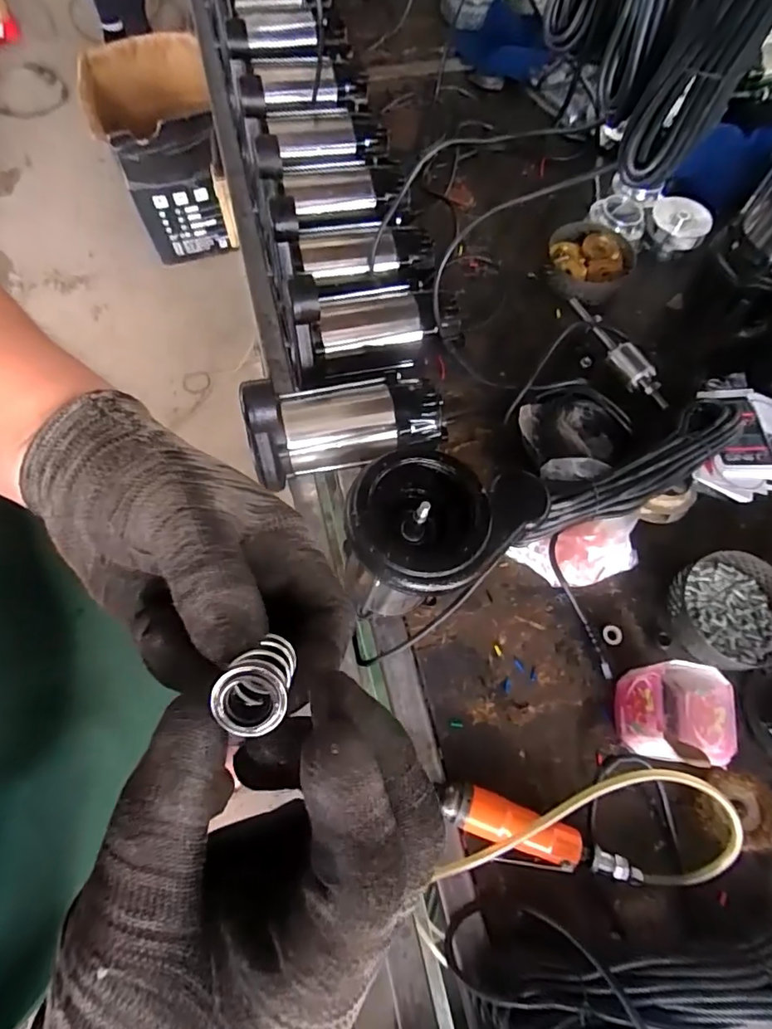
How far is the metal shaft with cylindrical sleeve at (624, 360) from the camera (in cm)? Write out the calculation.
Endpoints: (576, 297), (662, 410)
Physical span ≈ 20.5 cm
Span in the image = √((662 - 576)² + (410 - 297)²) = 142 px
Focal length ≈ 530 px
Depth = focal length · physical span / span in the image = 530 · 20.5 / 142 = 76.5 cm
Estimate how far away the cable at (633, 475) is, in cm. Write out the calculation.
Endpoints: (517, 542), (746, 417)
Physical span ≈ 31.7 cm
Span in the image = √((746 - 517)² + (542 - 417)²) = 261 px
Depth = focal length · physical span / span in the image = 530 · 31.7 / 261 = 64.4 cm
